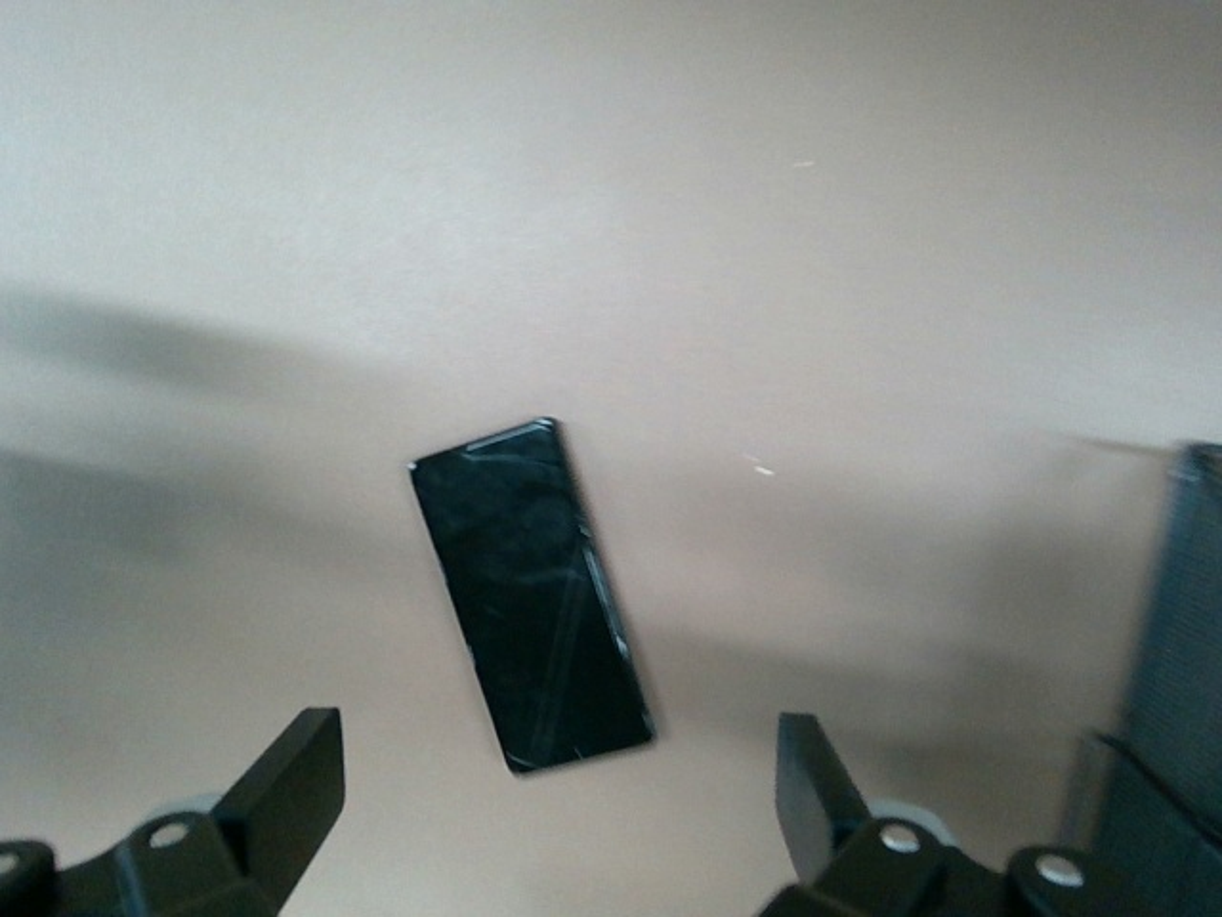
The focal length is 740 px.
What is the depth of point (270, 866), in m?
0.12
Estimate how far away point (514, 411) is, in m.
0.34
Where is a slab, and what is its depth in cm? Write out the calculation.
Position in the image: (535, 593)
Edges: (480, 437), (584, 759)
Span in pixels = √((584 − 480)² + (759 − 437)²) = 338 px
Physical span ≈ 16.2 cm
Distance from the camera = focal length × physical span ÷ span in pixels = 740 × 16.2 ÷ 338 = 35.5 cm
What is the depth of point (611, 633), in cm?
34.5
